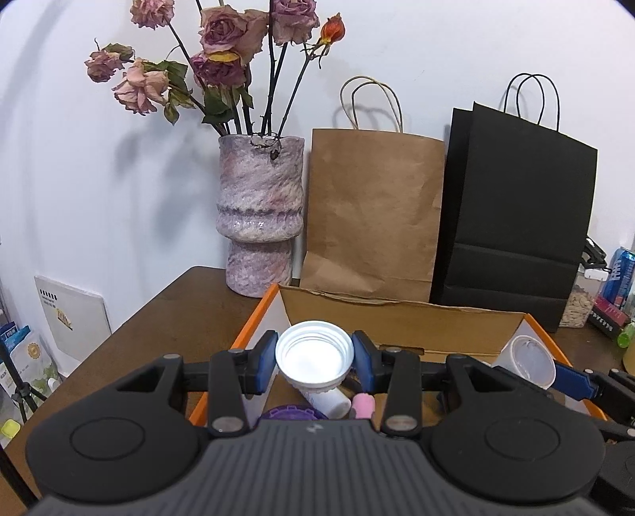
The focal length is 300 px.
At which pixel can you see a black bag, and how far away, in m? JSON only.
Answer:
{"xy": [512, 214], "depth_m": 0.348}

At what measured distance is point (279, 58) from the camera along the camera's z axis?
11.41 inches

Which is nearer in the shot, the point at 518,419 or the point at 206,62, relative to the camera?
the point at 518,419

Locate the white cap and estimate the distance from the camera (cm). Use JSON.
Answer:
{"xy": [314, 353], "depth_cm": 13.1}

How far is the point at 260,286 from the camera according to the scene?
1.441ft

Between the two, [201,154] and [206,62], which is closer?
[206,62]

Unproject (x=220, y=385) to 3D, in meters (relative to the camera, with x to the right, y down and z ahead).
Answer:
(-0.027, 0.034, 0.076)

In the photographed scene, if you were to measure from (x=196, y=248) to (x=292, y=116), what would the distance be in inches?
12.35

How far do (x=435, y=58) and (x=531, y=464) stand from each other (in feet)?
1.744

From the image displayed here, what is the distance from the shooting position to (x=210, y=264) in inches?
22.33

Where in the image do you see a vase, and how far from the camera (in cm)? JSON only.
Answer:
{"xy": [260, 214], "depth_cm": 38.7}

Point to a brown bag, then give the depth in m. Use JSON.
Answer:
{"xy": [373, 214], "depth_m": 0.422}

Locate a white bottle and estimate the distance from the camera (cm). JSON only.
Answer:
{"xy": [326, 401], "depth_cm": 23.6}

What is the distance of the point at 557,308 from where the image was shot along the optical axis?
37.4 centimetres

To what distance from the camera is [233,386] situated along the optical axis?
0.077 metres

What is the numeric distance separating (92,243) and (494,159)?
86.5cm

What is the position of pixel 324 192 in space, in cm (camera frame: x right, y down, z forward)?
(1.3, -11.0, 44.2)

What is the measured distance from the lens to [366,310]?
338 millimetres

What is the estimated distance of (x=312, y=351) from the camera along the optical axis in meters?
0.132

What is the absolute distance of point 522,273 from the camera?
370 mm

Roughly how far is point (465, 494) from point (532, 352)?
0.173 m

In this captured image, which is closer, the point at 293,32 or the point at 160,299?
the point at 293,32

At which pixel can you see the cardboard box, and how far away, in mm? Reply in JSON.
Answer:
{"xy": [397, 318], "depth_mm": 336}
